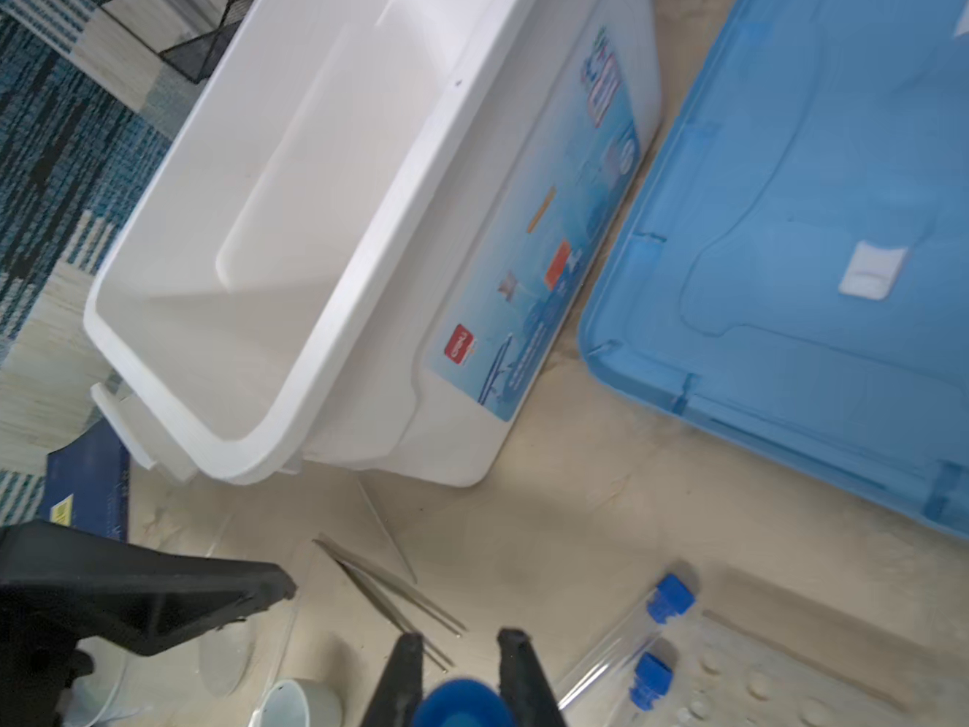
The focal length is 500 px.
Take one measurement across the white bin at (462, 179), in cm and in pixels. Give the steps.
Real size ≈ 26.0 cm
Edge pixels: (193, 110), (571, 297)
Size in pixels = sqrt((571 - 193)^2 + (297 - 110)^2) = 422 px
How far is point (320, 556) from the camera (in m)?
0.366
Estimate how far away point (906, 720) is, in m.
0.186
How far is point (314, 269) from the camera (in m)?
0.379
